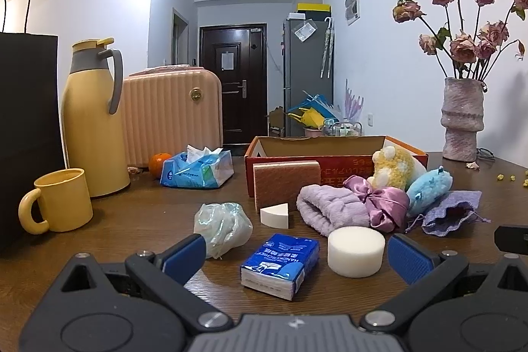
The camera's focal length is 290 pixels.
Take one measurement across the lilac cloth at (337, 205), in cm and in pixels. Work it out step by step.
True span ≈ 8.2 cm
Edge pixels: (301, 214), (360, 201)
Apparent span = sqrt((360 - 301)^2 + (214 - 201)^2) = 60 px
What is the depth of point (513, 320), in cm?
4.7
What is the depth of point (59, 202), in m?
0.307
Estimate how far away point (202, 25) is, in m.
4.315
